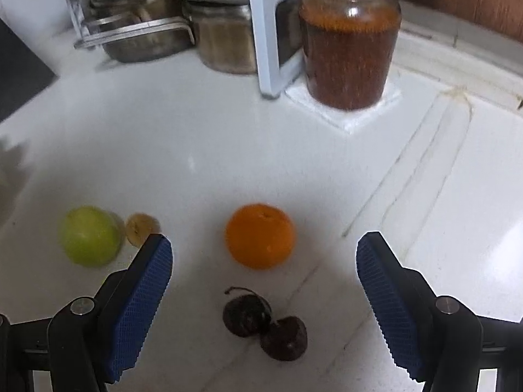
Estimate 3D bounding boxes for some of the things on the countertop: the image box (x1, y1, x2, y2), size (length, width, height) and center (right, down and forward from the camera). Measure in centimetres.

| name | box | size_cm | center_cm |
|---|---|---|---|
| orange fruit | [225, 204, 296, 270] | [4.5, 3.4, 3.7] | [0.0, 3.3, 23.0] |
| green apple | [59, 206, 122, 267] | [4.2, 3.5, 4.2] | [-12.8, 3.8, 23.6] |

